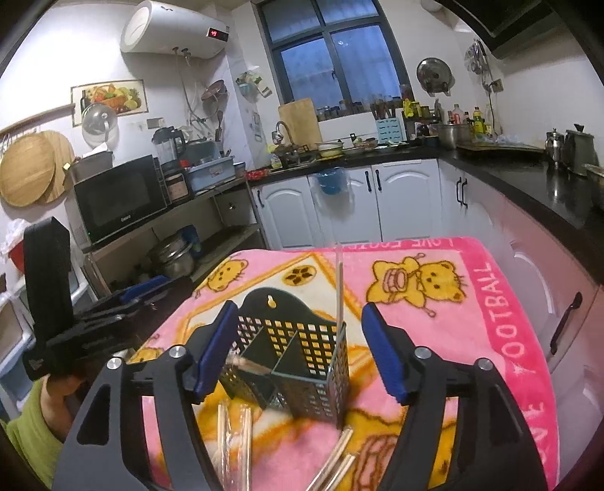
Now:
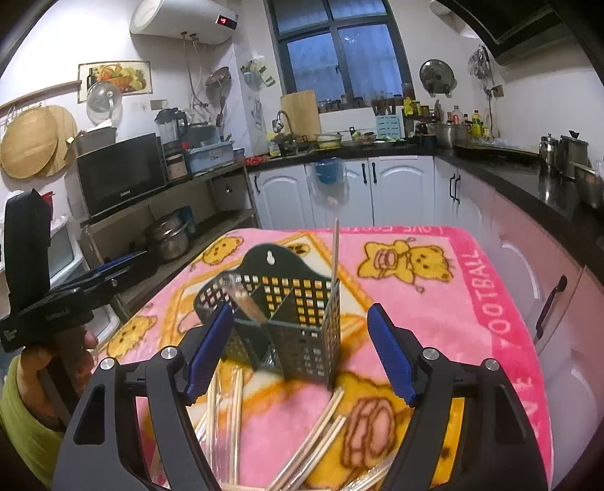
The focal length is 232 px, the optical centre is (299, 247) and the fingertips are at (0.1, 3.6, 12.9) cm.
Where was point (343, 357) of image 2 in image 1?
[352, 394]
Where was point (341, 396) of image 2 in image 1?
[350, 435]
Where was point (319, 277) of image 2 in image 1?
[323, 321]
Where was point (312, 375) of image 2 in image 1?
[320, 415]
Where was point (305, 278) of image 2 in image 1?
[309, 322]
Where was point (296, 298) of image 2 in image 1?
[301, 340]
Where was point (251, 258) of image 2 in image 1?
[252, 301]
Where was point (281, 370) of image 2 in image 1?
[288, 410]
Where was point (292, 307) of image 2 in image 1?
[298, 348]
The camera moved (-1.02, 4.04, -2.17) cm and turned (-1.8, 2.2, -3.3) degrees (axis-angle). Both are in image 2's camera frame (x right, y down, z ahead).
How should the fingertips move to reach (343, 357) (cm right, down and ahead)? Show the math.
In image 1: (352, 394)
Lens distortion: too large to triangulate
Depth ≈ 28.9 cm
Right of the camera ≈ 6.0 cm
Down from the camera ≈ 14.9 cm
From the fingertips = (right, down, depth) − fingertips = (6.0, 14.9, 28.9) − (0.1, 3.6, 12.9) = (5.9, 11.3, 16.0) cm
If I closed now, would that point be between the fingertips? no
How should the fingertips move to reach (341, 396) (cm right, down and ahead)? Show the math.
In image 1: (350, 435)
Lens distortion: too large to triangulate
Depth ≈ 23.4 cm
Right of the camera ≈ 5.0 cm
Down from the camera ≈ 17.8 cm
From the fingertips = (right, down, depth) − fingertips = (5.0, 17.8, 23.4) − (0.1, 3.6, 12.9) = (4.9, 14.2, 10.5) cm
If I closed now, would that point be between the fingertips? no
